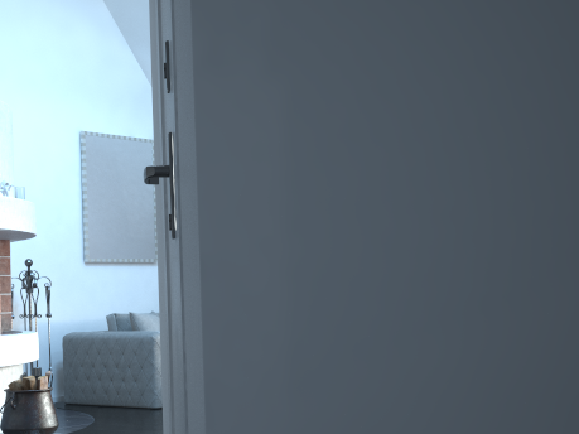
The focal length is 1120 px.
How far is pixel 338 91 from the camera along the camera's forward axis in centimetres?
145

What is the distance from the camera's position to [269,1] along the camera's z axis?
4.99 ft

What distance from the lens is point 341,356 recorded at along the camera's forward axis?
143 centimetres

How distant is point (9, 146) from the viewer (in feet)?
26.0

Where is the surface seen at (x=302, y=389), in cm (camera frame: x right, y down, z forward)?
(2, 23, 147)

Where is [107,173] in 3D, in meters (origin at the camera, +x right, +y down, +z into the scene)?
(-1.67, -0.40, 10.24)

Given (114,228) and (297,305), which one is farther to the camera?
(114,228)

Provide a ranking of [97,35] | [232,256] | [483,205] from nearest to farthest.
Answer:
[483,205], [232,256], [97,35]

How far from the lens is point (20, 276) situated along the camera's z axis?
30.6ft

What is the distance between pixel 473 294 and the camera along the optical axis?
1.33m

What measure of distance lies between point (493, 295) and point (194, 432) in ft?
2.35

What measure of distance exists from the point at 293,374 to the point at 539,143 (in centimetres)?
44

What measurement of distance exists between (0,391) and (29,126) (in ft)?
9.57

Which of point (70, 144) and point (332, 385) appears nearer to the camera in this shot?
point (332, 385)

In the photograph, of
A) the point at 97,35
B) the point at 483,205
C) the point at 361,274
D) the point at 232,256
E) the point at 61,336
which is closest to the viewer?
the point at 483,205

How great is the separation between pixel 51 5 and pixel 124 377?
11.2 ft

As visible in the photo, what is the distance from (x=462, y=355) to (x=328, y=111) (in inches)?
14.0

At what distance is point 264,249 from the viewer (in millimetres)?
1513

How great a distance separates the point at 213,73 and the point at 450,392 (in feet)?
1.82

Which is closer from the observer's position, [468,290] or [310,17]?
[468,290]

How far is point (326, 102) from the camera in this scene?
4.80 ft

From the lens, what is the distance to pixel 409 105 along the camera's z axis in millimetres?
1392

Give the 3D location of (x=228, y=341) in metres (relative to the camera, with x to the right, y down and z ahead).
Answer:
(-0.08, 0.17, 1.54)
